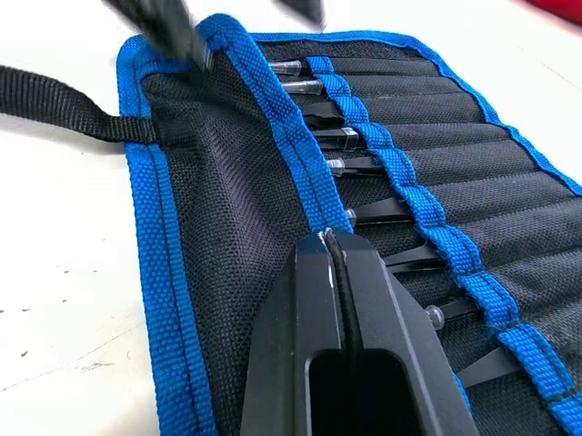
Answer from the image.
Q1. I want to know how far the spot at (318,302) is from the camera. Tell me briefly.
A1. Maybe 6.4 cm.

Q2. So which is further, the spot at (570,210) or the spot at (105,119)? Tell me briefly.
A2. The spot at (570,210) is the more distant one.

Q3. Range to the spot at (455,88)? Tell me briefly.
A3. Close to 18.7 cm.

